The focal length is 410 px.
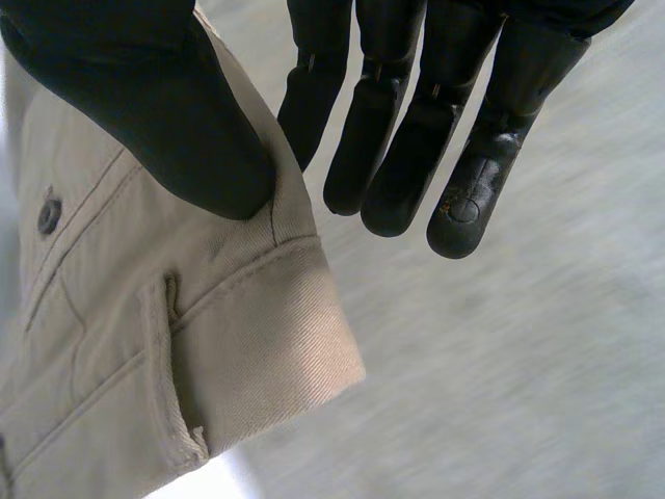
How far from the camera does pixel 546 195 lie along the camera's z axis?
563 millimetres

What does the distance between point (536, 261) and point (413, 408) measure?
0.257 m

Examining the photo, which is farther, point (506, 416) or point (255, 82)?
point (255, 82)

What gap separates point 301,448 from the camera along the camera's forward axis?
0.562 meters

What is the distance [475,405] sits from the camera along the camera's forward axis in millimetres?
528

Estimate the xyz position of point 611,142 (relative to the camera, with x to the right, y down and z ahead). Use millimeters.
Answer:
(391, -143, 560)

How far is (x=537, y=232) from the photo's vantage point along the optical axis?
556mm

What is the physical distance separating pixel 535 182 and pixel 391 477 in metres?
0.445

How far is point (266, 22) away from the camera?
71.7 cm

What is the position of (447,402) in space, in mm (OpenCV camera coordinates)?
(156, 206, 536)

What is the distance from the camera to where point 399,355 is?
0.561 meters

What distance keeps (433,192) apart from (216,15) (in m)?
0.520

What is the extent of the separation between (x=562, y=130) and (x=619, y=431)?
39.9cm

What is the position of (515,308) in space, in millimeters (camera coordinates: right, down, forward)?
(249, 83, 542)

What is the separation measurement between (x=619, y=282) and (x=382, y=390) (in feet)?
1.110

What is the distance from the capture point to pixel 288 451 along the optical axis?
565mm

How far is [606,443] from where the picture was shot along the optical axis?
49.0 cm

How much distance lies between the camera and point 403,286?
1.896 ft

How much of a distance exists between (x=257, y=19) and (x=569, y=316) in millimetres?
690
